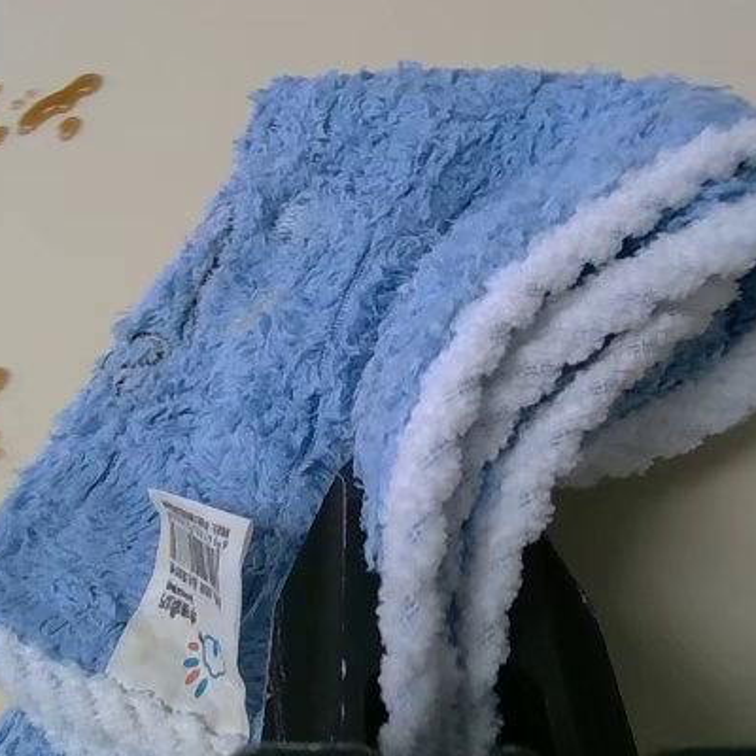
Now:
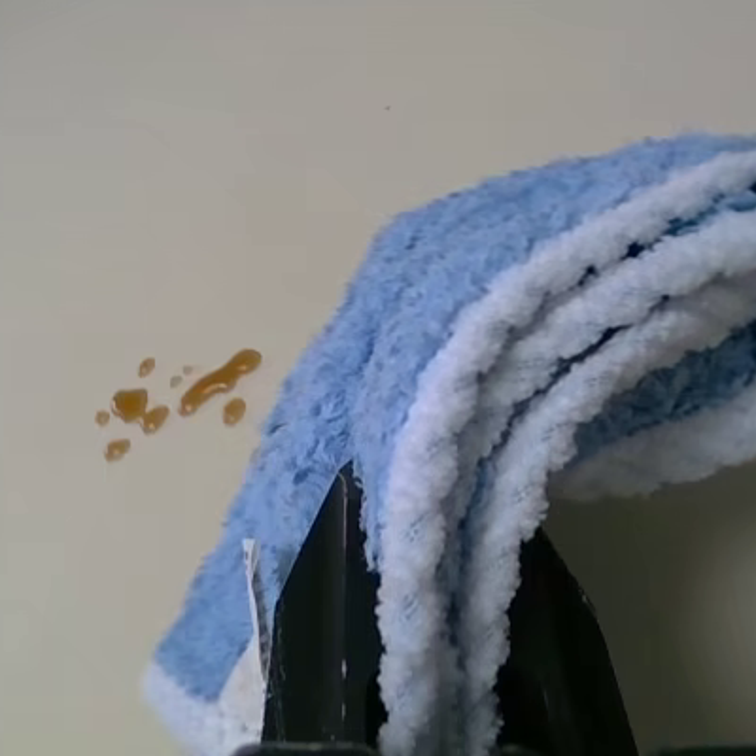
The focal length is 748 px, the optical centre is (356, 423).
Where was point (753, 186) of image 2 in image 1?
on the gripper
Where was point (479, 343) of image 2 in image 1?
moved
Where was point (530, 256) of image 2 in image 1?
moved
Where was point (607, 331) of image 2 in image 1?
moved
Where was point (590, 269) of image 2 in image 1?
moved
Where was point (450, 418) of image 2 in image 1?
moved
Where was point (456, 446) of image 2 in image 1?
moved
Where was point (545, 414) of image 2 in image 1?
moved
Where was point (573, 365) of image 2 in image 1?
moved
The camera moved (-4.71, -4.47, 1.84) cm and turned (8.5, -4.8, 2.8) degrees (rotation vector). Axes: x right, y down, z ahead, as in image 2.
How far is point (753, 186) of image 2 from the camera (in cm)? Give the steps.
Same point in image 1: it moves with the camera, so can't triangulate
Depth by eye ≈ 9.1 cm
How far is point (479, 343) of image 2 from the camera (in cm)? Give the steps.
Same point in image 1: it moved, so can't triangulate
Depth by eye ≈ 8.5 cm
